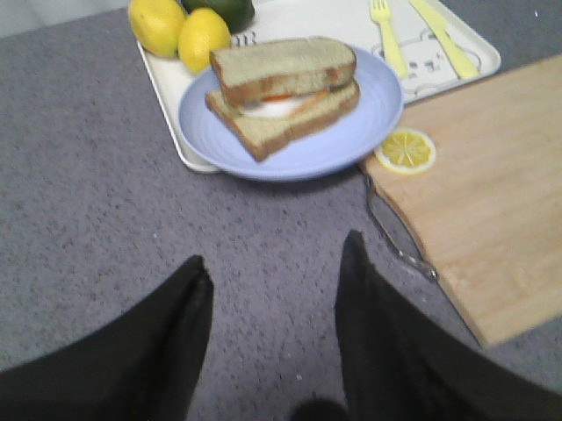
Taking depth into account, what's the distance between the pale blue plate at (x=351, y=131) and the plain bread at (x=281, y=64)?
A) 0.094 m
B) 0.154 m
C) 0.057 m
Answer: A)
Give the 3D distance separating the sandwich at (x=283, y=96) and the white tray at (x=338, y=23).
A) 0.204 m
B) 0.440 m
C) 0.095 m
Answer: A)
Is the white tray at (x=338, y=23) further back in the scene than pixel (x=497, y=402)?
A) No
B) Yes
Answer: B)
